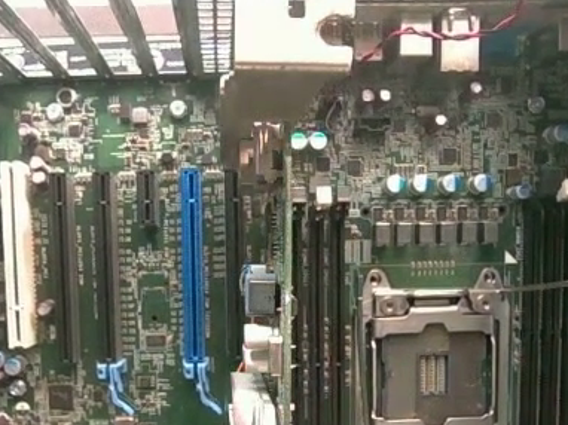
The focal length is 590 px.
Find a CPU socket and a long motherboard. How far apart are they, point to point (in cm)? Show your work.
CPU socket: at (431, 366), depth: about 28.5 cm
Long motherboard: at (439, 193), depth: about 27.9 cm
Difference in the image plane: about 8.3 cm
Depth difference = 28.5 - 27.9 = 0.6 cm
Total distance = sqrt(difference in the image plane^2 + depth difference^2) = sqrt(8.3^2 + 0.6^2) = 8.3 cm
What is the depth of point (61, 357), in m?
0.275
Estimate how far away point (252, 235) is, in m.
0.280
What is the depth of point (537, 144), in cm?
27.9
